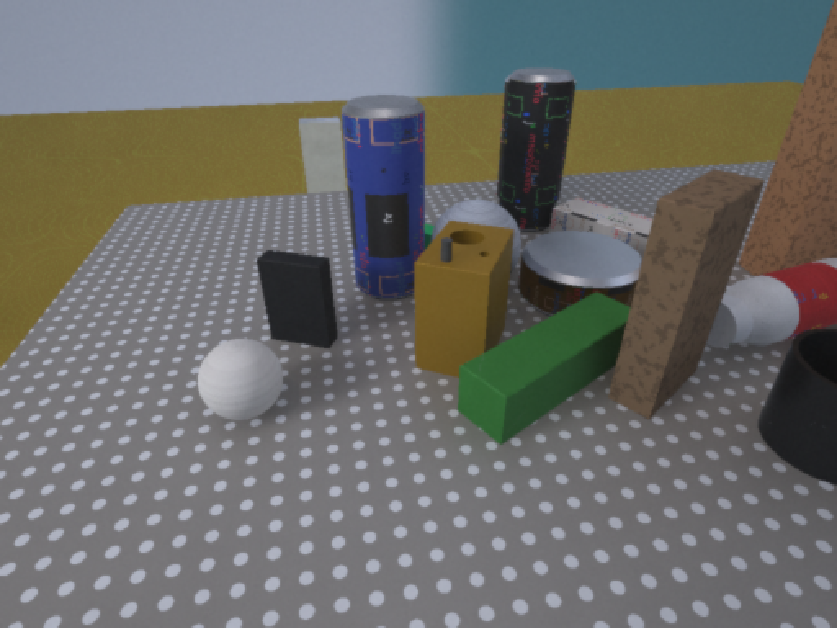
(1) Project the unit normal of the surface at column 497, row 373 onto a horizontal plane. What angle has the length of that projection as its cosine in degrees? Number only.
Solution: 90
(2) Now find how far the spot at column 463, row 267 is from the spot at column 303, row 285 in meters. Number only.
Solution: 0.101
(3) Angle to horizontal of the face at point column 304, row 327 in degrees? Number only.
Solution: 90
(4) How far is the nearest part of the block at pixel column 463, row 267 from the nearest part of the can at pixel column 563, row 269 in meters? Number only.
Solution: 0.029
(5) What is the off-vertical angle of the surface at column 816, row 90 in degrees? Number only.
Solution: 0
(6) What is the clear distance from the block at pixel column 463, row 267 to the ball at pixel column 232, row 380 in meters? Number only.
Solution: 0.077
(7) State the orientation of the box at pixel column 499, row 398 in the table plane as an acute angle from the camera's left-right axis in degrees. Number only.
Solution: 39
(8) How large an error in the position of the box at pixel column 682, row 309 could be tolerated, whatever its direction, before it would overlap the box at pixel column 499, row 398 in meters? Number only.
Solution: 0.010
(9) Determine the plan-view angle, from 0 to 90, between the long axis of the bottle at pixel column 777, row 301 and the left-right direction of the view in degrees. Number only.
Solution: 22
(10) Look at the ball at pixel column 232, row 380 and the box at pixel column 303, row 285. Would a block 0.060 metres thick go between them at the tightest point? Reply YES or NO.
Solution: NO
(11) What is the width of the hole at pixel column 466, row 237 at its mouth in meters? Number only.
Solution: 0.021
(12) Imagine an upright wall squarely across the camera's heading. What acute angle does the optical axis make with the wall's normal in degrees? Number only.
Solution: 33
